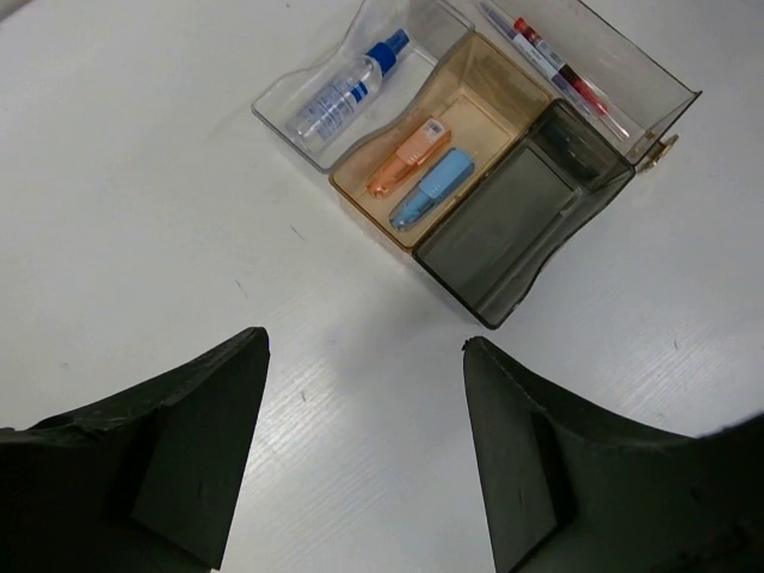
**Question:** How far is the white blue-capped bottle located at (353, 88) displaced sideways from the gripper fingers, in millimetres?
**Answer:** Left: 19 millimetres.

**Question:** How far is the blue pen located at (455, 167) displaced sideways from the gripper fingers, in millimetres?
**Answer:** Right: 64 millimetres.

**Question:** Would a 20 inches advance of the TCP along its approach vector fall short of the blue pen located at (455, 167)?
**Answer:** Nope.

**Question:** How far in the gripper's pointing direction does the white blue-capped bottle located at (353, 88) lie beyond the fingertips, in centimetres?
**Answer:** Around 27.8 centimetres.

